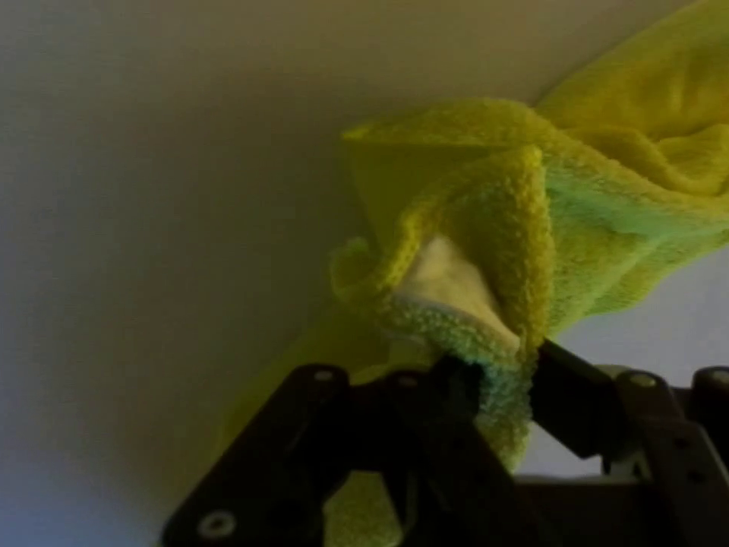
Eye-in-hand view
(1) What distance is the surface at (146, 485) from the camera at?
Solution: 23.7 cm.
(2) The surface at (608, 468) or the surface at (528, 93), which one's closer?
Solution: The surface at (608, 468).
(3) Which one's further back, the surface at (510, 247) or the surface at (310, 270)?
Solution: The surface at (310, 270).
